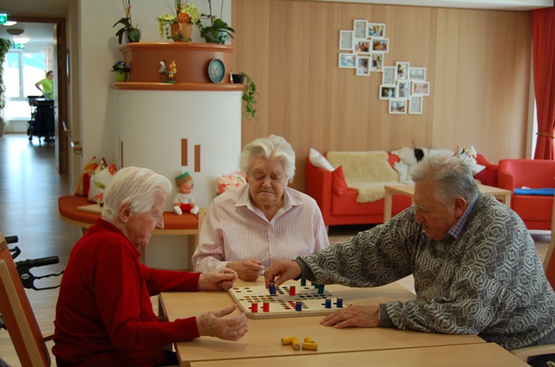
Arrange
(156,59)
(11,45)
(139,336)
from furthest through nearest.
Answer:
(11,45), (156,59), (139,336)

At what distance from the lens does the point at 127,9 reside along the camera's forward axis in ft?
19.9

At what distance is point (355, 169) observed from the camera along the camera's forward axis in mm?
8203

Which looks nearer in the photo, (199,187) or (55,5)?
(199,187)

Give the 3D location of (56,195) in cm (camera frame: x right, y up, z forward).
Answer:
(-300, -16, 975)

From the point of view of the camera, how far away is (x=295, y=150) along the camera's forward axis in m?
8.27

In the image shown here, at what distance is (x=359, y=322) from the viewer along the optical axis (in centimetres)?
231

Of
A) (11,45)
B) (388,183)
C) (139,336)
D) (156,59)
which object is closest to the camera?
(139,336)

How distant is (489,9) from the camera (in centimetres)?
885

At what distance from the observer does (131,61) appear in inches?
234

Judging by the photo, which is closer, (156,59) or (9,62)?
(156,59)

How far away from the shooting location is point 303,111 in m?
8.30

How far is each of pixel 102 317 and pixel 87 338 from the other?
0.41 ft

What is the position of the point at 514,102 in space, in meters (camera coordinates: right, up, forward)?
(3.04, 1.04, 9.18)

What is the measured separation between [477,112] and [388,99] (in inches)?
49.7

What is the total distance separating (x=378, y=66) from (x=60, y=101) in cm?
527

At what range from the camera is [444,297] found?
2.37 m

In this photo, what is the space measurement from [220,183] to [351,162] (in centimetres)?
284

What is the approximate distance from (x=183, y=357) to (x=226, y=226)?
1.14 metres

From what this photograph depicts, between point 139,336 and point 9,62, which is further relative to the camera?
point 9,62

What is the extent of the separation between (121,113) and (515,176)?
461cm

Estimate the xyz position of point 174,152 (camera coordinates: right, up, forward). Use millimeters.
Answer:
(-820, 246, 5715)

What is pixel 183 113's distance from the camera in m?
5.69
